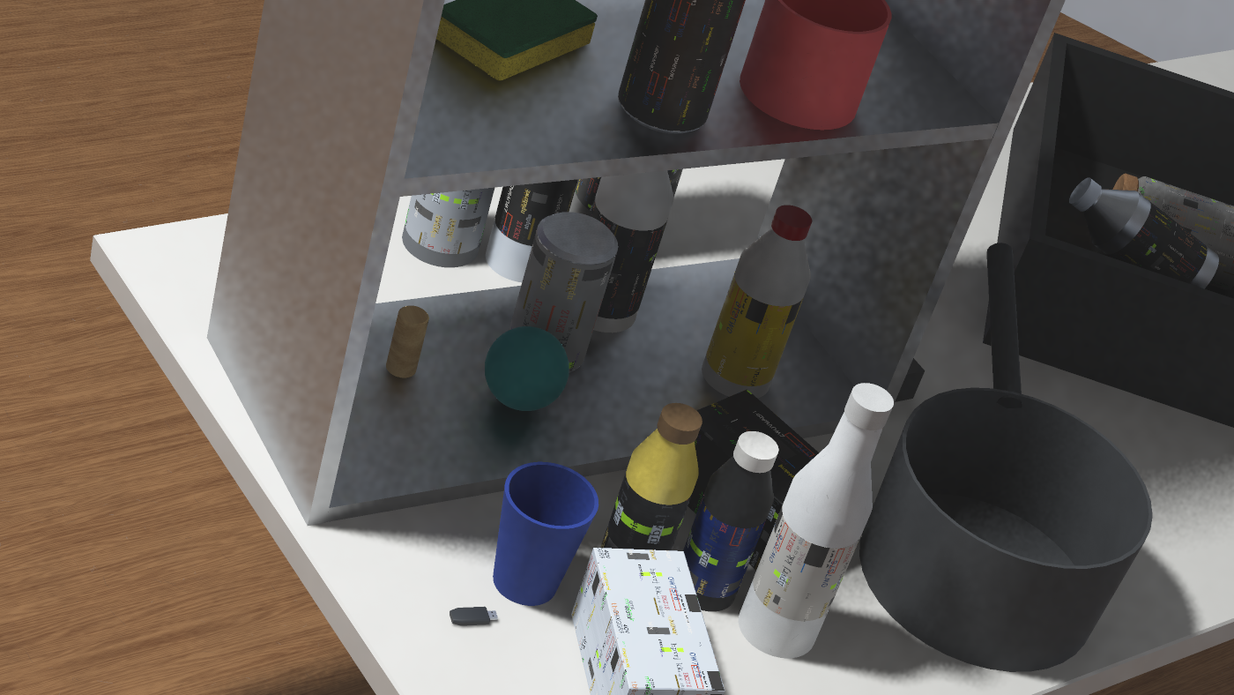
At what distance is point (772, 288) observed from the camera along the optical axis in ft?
5.81

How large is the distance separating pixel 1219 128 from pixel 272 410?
110.2cm

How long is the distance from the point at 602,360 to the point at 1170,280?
514 mm

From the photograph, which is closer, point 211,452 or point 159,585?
point 159,585

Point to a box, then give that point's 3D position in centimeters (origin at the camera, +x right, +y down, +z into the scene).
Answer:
[643,626], at (1.8, 19.2, 152.6)

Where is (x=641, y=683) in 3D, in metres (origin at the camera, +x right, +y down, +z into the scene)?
(0.016, 0.224, 1.484)

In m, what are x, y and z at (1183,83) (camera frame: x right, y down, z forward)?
(0.574, -0.268, 2.250)

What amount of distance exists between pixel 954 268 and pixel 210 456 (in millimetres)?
966

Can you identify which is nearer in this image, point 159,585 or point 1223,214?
point 1223,214

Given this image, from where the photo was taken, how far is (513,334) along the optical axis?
1.73 metres

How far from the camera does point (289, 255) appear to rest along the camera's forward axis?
1.59m

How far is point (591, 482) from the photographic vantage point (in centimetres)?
173.7

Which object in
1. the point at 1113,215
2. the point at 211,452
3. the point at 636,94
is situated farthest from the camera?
the point at 211,452

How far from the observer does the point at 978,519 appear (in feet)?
5.95

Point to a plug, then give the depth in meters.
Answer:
(472,616), 1.584 meters

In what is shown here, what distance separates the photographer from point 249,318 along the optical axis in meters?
1.67

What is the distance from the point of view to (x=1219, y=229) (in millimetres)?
2132

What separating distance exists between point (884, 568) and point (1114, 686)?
1089 mm

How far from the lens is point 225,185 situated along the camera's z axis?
302.4cm
